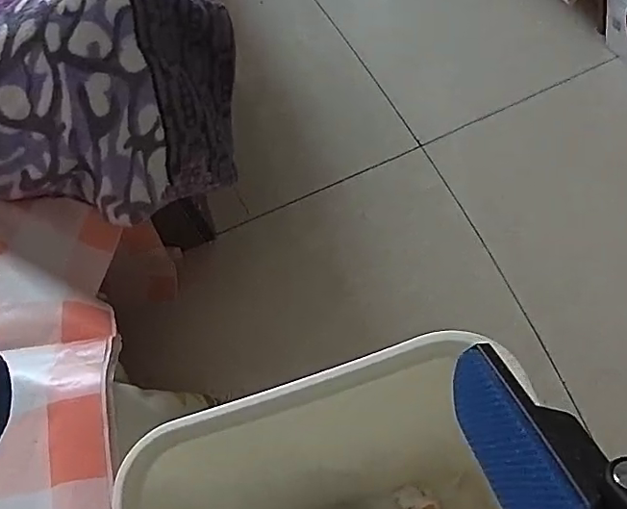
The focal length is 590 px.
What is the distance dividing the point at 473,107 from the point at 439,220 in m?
0.182

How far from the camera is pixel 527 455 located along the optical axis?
0.300 feet

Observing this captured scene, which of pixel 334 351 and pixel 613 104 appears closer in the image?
pixel 334 351

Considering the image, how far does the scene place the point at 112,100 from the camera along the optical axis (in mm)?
475

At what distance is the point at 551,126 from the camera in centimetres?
68.6

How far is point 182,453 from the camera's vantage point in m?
0.316

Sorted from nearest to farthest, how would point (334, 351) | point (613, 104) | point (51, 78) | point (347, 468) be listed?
1. point (347, 468)
2. point (51, 78)
3. point (334, 351)
4. point (613, 104)

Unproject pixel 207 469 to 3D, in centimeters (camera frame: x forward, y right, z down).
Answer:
(33.2, -6.0, 12.8)

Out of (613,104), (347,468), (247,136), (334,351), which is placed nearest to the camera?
(347,468)

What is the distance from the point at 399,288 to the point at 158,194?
26.8 centimetres

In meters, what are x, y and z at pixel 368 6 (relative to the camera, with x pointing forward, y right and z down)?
(0.913, 0.099, -0.403)

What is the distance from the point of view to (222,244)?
0.717m

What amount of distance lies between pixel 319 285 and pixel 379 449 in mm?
277

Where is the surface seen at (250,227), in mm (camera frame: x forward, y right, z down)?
(721, -77, -33)

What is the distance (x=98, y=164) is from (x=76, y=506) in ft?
0.989

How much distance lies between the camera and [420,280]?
0.625 m

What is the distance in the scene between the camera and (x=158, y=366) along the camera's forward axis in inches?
25.33

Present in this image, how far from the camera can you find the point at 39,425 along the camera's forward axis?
1.075 ft

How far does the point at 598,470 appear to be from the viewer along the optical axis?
80mm

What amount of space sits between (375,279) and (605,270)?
0.251 meters

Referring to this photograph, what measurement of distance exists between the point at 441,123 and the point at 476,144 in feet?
0.190

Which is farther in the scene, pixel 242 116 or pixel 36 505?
pixel 242 116

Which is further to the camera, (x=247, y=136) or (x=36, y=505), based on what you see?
(x=247, y=136)
